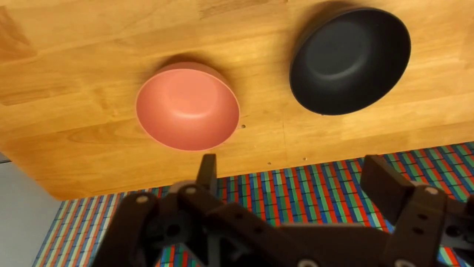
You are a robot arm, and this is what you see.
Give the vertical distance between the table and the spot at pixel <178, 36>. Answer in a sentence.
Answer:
Measured up from the table, the spot at pixel <178, 36> is at 0.0 centimeters.
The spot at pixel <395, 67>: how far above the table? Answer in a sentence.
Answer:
Relative to the table, the height of the spot at pixel <395, 67> is 5.0 centimeters.
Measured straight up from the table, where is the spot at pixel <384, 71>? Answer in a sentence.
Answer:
Relative to the table, the height of the spot at pixel <384, 71> is 3.8 centimeters.
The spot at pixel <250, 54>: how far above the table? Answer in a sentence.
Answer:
The spot at pixel <250, 54> is 0.0 centimeters above the table.
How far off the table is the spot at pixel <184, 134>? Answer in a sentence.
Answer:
Relative to the table, the height of the spot at pixel <184, 134> is 3.6 centimeters.
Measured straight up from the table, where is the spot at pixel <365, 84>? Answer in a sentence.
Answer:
Measured up from the table, the spot at pixel <365, 84> is at 3.1 centimeters.
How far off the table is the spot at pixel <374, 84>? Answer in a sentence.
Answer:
Relative to the table, the height of the spot at pixel <374, 84> is 4.0 centimeters.
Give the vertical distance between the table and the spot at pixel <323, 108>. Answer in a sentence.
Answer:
The spot at pixel <323, 108> is 5.7 centimeters above the table.
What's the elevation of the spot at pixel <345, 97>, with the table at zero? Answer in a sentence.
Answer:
Relative to the table, the height of the spot at pixel <345, 97> is 3.6 centimeters.
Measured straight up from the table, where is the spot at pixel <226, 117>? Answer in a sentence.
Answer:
Relative to the table, the height of the spot at pixel <226, 117> is 3.9 centimeters.
